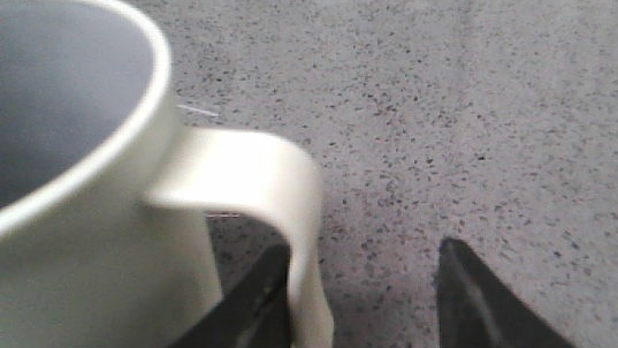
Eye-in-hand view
to get centred horizontally in the frame, the cream mug located at (108, 183) needs to go right.
In the photo, the cream mug located at (108, 183) appears, relative to the handle located at (259, 175), more to the left.
The vertical direction in the image that takes the gripper toward the cream mug located at (108, 183) is up.
The vertical direction in the image that takes the gripper toward the handle located at (259, 175) is up.
